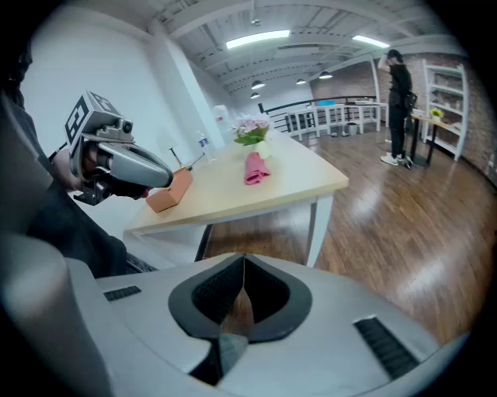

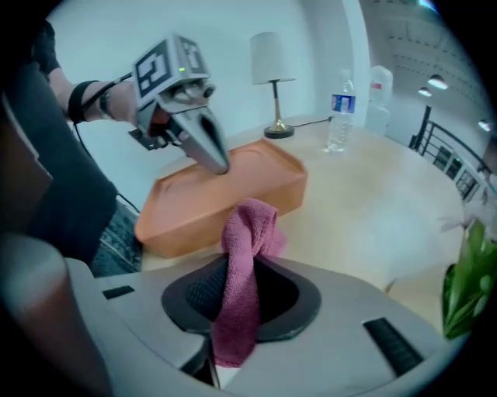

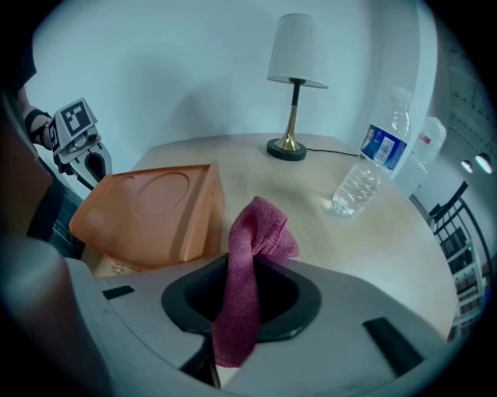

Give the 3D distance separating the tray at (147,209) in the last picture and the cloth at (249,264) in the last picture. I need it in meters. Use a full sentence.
The direct distance between the tray at (147,209) in the last picture and the cloth at (249,264) in the last picture works out to 0.124 m.
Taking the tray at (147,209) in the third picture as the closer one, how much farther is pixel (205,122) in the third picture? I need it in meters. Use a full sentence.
From the viewpoint, pixel (205,122) in the third picture is farther than the tray at (147,209) in the third picture by approximately 0.324 m.
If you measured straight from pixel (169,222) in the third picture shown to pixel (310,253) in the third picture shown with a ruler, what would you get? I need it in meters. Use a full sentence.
Pixel (169,222) in the third picture shown and pixel (310,253) in the third picture shown sit about 0.181 m from each other.
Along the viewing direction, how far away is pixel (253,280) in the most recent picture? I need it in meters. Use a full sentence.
The distance from the camera to pixel (253,280) in the most recent picture comes out to 0.077 m.
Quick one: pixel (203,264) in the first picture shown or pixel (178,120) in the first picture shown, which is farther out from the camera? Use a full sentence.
Comparing pixel (178,120) in the first picture shown with pixel (203,264) in the first picture shown, the object at greater depth is pixel (178,120) in the first picture shown.
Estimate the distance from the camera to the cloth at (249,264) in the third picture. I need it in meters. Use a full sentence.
Looking through the camera, the cloth at (249,264) in the third picture is about 0.087 m away.
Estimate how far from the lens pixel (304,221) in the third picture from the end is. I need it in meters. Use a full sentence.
In camera coordinates, pixel (304,221) in the third picture from the end has a depth of 1.068 m.
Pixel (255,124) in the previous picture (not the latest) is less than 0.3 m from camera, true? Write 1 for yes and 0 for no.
0
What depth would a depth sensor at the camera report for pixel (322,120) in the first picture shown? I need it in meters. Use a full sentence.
Pixel (322,120) in the first picture shown is at a depth of 2.974 m.
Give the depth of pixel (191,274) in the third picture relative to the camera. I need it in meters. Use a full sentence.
The camera sees pixel (191,274) in the third picture at a depth of 0.062 m.
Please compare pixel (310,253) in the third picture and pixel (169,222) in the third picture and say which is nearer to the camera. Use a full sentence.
For pixel (310,253) in the third picture versus pixel (169,222) in the third picture, closer to the camera is pixel (169,222) in the third picture.
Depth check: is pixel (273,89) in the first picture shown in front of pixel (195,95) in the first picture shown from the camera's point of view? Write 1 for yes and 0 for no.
0
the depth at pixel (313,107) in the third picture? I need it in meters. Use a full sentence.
The camera is separated from pixel (313,107) in the third picture by 0.442 m.
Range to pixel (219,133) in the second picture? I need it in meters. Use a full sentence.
The estimated depth of pixel (219,133) in the second picture from the camera is 0.168 m.
